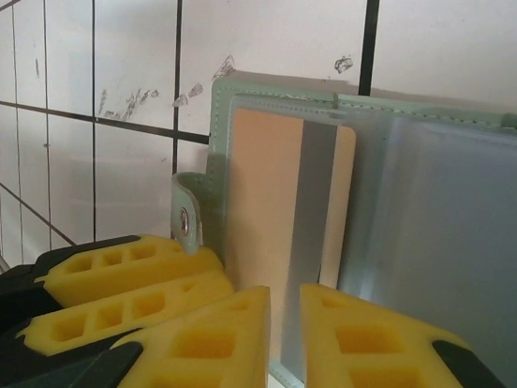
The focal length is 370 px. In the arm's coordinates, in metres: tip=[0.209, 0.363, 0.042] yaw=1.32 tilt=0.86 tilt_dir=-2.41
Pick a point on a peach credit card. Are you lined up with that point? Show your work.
Peach credit card: pixel (291, 163)
Where the gripper would land if lowered straight down: (341, 279)
Gap right in the image ≈ -0.015 m
Gap up in the image ≈ 0.035 m
Image right, in the arm's axes = (cos(yaw), sin(yaw)) = (cos(1.32), sin(1.32)) = (0.248, 0.969)
Image up, in the arm's axes = (-sin(yaw), cos(yaw)) = (-0.969, 0.248)
Move = gap right * image right + gap up * image up = -0.015 * (0.248, 0.969) + 0.035 * (-0.969, 0.248) = (-0.038, -0.006) m
Goal = tip + move = (0.209, 0.363) + (-0.038, -0.006) = (0.171, 0.357) m
Length of the move = sqrt((-0.038)^2 + (-0.006)^2) = 0.038 m
Lined up (within 0.02 m)? 0.038 >= 0.02, so no
